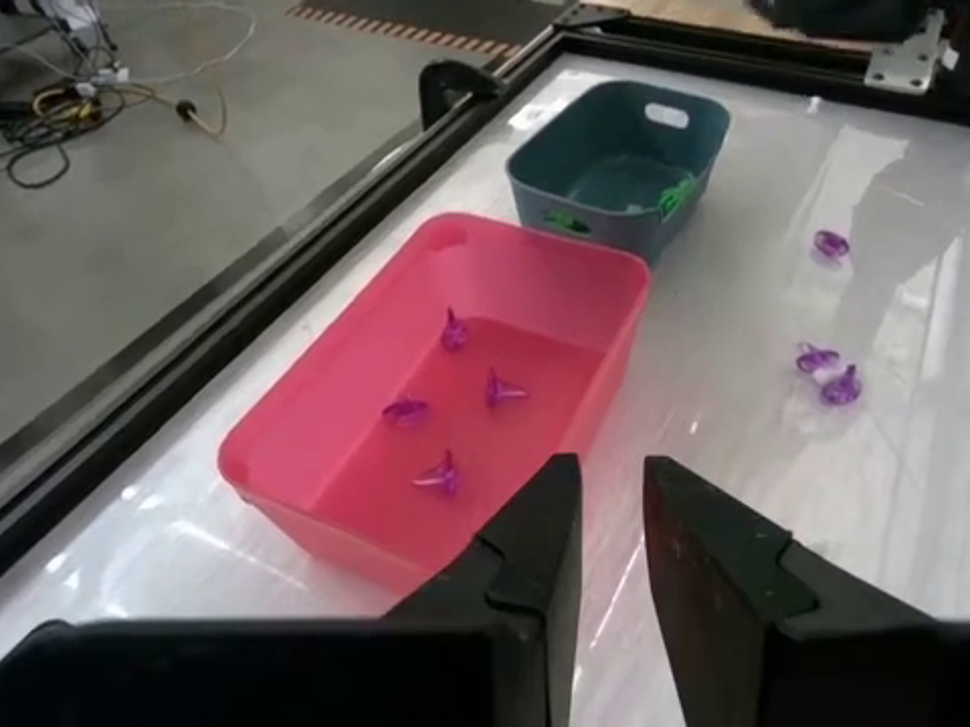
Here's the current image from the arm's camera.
With the gripper as reference, the pink bin at <544, 293> sits to the left.
The Euclidean distance from the gripper fingertips to the teal bin at <609, 172> is 16 inches.
To be level with the pink bin at <544, 293>, the gripper must still advance 10 inches.
